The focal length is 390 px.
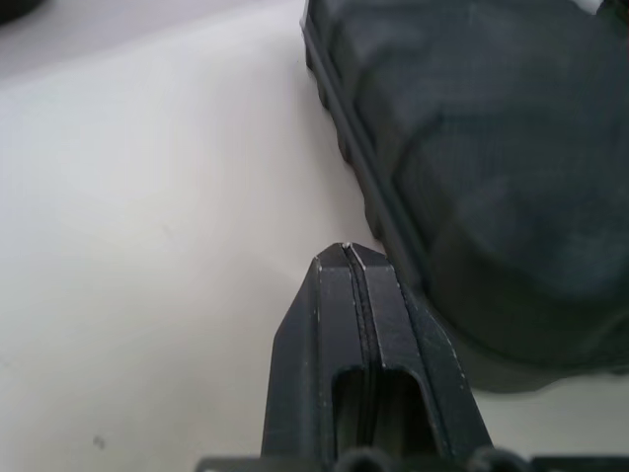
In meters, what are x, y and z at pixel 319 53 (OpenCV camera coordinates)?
(0.002, -0.078, 0.168)

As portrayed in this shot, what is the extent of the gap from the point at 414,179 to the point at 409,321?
57 millimetres

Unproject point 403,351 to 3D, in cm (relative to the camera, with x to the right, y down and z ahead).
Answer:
(1.4, 1.8, 6.1)

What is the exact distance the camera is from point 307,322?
0.066m

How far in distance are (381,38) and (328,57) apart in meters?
0.025

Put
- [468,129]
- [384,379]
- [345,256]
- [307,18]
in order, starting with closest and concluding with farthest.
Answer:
[384,379], [345,256], [468,129], [307,18]

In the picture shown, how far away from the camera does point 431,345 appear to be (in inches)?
2.48

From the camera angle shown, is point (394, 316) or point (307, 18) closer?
point (394, 316)

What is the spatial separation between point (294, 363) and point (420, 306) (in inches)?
0.97

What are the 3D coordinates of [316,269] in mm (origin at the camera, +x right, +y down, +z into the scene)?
(0, 6, 75)

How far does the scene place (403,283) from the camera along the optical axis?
0.239 feet

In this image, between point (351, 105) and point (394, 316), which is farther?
point (351, 105)

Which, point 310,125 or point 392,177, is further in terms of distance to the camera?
point 310,125

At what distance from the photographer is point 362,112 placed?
14.0 cm

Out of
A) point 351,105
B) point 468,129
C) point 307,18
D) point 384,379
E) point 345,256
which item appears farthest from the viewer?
point 307,18

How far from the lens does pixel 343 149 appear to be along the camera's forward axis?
6.25 inches

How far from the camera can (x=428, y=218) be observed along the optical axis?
105 mm

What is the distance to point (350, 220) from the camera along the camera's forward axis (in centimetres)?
14.7

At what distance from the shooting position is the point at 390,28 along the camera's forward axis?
0.496 feet

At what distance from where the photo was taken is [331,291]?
0.225 ft

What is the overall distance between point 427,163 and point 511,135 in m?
0.027

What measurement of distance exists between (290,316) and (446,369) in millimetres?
27
